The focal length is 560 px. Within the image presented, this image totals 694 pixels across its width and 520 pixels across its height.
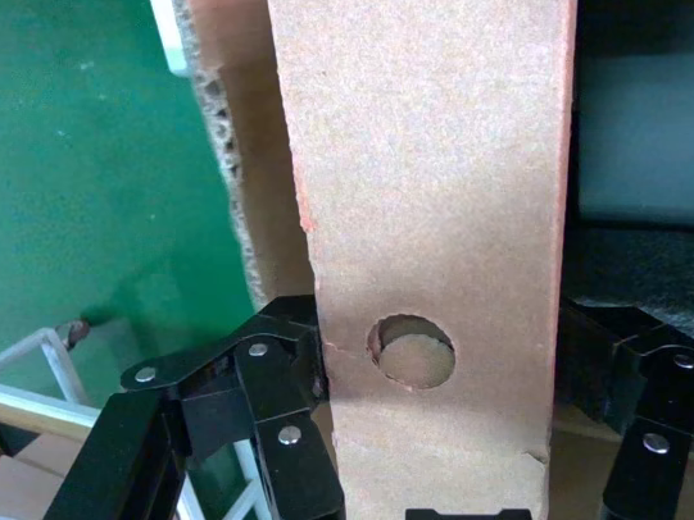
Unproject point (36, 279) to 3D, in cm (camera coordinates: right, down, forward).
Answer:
(-108.4, 7.0, 204.3)

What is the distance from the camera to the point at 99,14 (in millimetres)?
1330

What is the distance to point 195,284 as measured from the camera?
1695 millimetres

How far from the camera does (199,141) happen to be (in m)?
1.399

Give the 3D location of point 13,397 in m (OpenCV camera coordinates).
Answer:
(-0.856, 0.356, 1.503)

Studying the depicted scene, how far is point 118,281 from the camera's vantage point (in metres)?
1.848

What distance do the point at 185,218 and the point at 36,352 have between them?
0.821 metres

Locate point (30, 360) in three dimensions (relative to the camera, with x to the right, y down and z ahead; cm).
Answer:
(-105.5, 33.7, 194.8)

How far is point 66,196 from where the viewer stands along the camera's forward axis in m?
1.730

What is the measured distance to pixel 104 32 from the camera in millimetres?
1351

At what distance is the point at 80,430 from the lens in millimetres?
1335

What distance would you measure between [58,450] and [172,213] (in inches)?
25.29

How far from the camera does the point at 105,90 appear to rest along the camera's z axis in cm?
144.2

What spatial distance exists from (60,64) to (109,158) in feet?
0.831

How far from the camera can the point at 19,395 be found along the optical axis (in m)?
1.507
